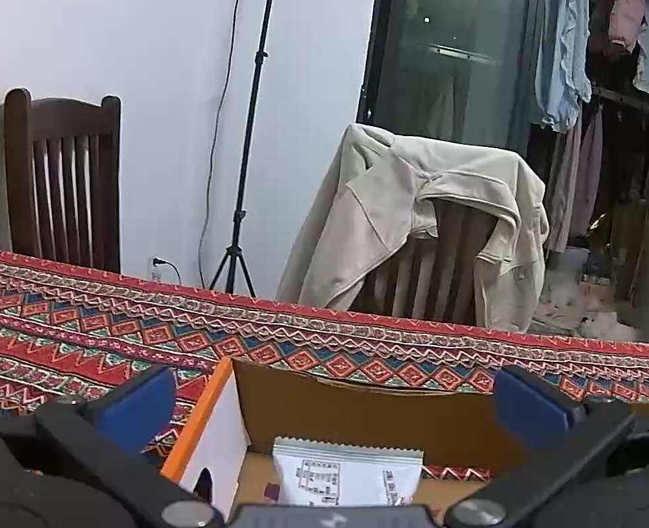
Which is nearer to the camera, would you say: point column 495, row 368 or point column 235, row 119?
=> point column 495, row 368
Estimate the distance from the camera to point column 627, row 318. (in meters) Leave out the unit.
=> 2.96
Which of point column 626, row 157 and point column 404, row 280 is at the greater distance from the camera?
=> point column 626, row 157
Is point column 69, row 143 nearer to the point the photo was taken from than point column 249, row 239? (Y/N)
=> Y.
